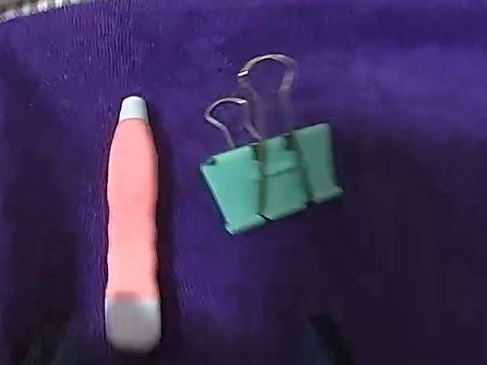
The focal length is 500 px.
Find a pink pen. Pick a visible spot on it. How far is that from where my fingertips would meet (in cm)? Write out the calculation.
Where the fingertips would meet: at (189, 328), depth ≈ 13.1 cm
Pink pen: at (134, 218), depth ≈ 15.3 cm
Forward = object depth − fingertip depth = 15.3 − 13.1 = 2.2 cm
Right of the fingertips ≈ -1.7 cm
Down from the fingertips ≈ -2.8 cm
Straight-line distance = √(forward² + right² + down²) = √(2.2² + (-1.7)² + (-2.8)²) = 3.9 cm
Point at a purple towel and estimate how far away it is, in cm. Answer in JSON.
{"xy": [404, 136], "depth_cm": 18.7}
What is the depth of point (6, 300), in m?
0.124
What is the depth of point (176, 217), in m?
0.166
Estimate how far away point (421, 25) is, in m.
0.193
